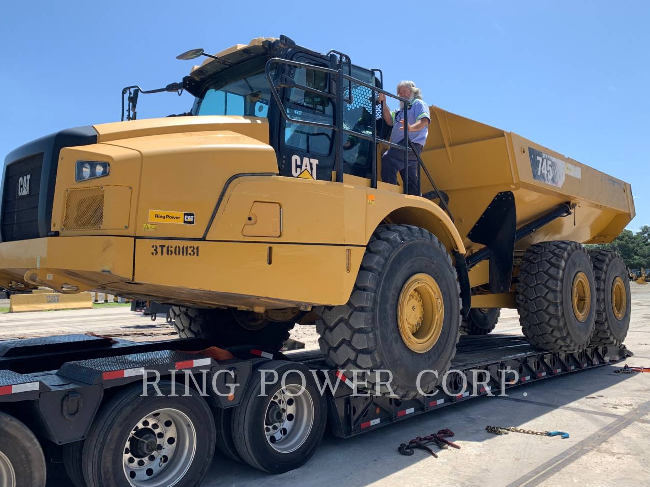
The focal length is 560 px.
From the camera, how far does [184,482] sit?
3.76 m

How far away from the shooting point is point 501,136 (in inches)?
266

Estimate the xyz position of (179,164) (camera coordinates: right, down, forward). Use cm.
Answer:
(-95, -52, 366)

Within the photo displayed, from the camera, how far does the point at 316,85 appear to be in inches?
188

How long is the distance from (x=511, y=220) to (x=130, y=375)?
5.10 metres

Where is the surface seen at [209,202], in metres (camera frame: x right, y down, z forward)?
(-0.78, -0.27, 3.74)

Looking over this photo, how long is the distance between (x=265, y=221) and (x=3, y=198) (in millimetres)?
2275

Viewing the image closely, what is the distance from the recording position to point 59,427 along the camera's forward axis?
3.29 meters

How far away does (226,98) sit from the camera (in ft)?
17.2

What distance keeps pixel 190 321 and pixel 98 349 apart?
61.3 inches

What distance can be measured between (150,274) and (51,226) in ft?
2.52

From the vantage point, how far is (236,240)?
3843mm

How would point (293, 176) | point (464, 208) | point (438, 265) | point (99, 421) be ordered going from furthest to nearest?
1. point (464, 208)
2. point (438, 265)
3. point (293, 176)
4. point (99, 421)

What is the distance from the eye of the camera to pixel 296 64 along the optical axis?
4.12m

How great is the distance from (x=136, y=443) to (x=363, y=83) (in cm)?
329

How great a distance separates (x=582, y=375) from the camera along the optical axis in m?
8.49

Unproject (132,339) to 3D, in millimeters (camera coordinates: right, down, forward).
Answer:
(-3980, 1973, 11482)

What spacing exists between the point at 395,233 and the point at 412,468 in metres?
1.94

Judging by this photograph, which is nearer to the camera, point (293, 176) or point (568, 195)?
point (293, 176)

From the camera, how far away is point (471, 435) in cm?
539

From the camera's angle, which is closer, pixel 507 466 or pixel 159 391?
pixel 159 391

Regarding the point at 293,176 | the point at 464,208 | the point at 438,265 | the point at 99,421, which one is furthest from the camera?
the point at 464,208

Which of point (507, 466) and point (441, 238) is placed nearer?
point (507, 466)
